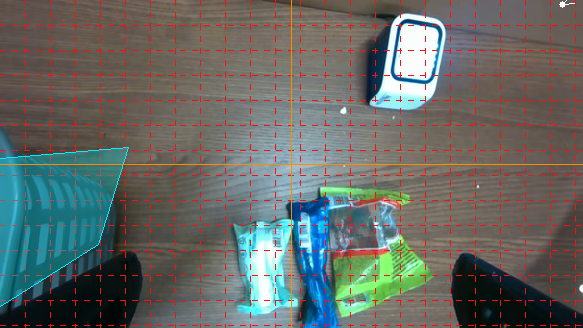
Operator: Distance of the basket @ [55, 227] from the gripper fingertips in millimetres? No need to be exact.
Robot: 209 millimetres
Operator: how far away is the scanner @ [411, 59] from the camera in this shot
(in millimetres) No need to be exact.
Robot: 428 millimetres
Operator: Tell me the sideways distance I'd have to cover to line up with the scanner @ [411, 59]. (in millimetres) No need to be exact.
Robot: right by 172 millimetres
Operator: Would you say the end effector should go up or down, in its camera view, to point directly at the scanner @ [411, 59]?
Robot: up
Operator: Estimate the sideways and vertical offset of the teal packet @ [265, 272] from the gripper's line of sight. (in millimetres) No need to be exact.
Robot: left by 37 millimetres, then down by 227 millimetres
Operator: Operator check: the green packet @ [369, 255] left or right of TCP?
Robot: right
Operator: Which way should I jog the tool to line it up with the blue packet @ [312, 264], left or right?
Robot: right
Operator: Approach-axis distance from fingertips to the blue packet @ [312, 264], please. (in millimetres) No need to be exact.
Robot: 237 millimetres
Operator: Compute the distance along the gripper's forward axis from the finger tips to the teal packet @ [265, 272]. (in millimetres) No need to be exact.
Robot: 217 millimetres
